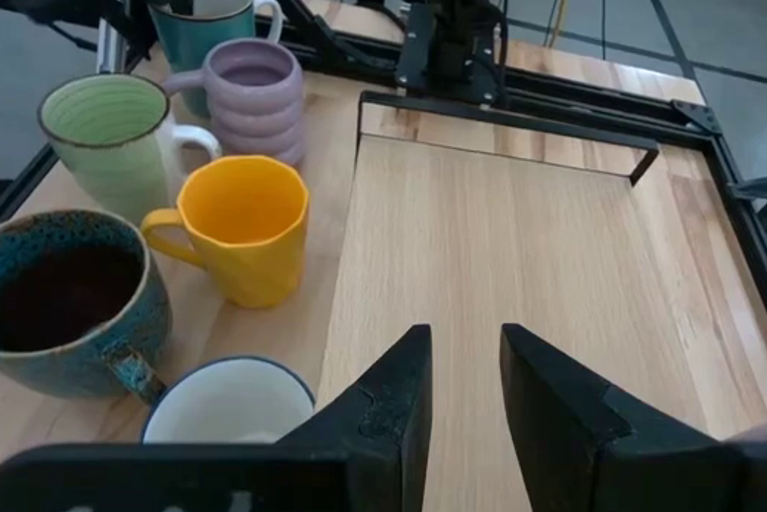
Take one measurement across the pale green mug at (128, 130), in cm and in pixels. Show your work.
Physical size ≈ 9.5 cm
Edge pixels: (79, 183), (164, 93)
Apparent size = √((164 - 79)² + (183 - 93)²) = 124 px
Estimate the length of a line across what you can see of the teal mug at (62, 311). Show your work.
Physical size ≈ 11.1 cm
Edge pixels: (56, 396), (71, 210)
Apparent size = √((71 - 56)² + (396 - 210)²) = 187 px
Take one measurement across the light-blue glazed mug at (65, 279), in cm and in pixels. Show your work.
Physical size ≈ 11.1 cm
Edge pixels: (56, 396), (71, 210)
Apparent size = √((71 - 56)² + (396 - 210)²) = 187 px
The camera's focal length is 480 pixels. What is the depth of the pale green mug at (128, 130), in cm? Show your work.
Distance from the camera = focal length · physical size / apparent size = 480 · 9.5 / 124 = 36.8 cm
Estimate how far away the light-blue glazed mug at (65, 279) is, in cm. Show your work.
Distance from the camera = focal length · physical size / apparent size = 480 · 11.1 / 187 = 28.5 cm
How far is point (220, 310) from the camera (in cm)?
38.9
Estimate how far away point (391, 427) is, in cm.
6.2
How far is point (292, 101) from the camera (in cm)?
43.0
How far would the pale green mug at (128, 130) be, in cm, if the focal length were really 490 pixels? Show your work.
Distance from the camera = focal length · physical size / apparent size = 490 · 9.5 / 124 = 37.5 cm
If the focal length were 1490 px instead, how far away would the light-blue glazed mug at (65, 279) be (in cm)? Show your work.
Distance from the camera = focal length · physical size / apparent size = 1490 · 11.1 / 187 = 88.4 cm
